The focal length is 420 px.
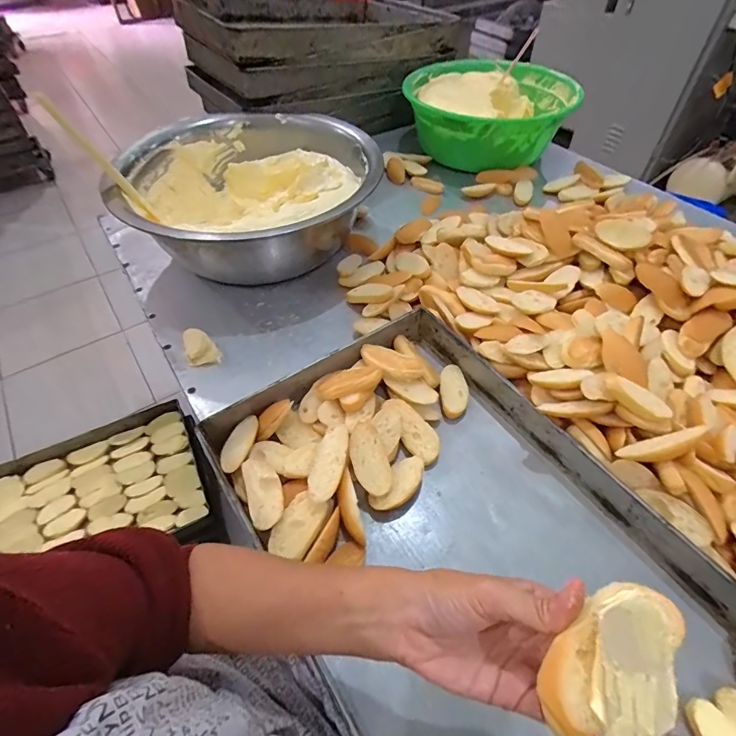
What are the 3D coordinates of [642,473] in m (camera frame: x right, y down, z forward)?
(0.301, 0.116, 0.466)

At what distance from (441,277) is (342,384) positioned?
276 mm

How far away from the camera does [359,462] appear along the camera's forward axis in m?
0.50

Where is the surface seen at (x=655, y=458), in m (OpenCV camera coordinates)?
(0.306, 0.097, 0.453)

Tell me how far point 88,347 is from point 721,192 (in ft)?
8.42

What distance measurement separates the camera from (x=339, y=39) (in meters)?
0.99

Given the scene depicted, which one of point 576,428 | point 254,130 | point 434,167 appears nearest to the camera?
point 576,428

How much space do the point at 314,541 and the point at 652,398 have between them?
420 millimetres

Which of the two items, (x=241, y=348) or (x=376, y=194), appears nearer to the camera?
(x=241, y=348)

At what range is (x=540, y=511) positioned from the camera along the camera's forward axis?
1.653ft

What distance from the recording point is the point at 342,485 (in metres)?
0.48

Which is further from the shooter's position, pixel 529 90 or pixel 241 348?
pixel 529 90

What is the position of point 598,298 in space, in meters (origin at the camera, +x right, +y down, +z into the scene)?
(0.367, -0.111, 0.676)

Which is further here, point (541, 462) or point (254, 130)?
point (254, 130)

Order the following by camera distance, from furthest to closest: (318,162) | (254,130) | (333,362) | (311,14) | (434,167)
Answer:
(311,14), (434,167), (254,130), (318,162), (333,362)

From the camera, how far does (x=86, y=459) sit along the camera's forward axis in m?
1.06

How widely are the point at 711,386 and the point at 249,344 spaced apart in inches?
26.70

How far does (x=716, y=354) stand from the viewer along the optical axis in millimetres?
613

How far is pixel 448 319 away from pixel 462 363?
7.1 cm

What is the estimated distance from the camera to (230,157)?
92.6cm

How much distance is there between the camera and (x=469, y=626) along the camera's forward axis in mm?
251

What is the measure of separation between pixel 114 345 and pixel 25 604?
59.60 inches

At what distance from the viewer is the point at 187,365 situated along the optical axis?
65.5 centimetres
